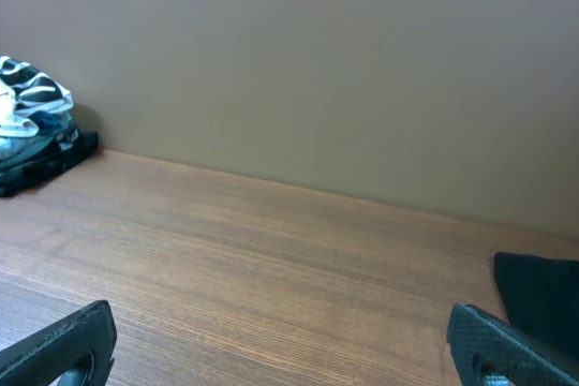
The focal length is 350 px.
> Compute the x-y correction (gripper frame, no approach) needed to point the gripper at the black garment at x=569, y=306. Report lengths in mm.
right 318 mm and down 210 mm
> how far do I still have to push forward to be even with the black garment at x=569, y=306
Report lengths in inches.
approximately 9.2 in
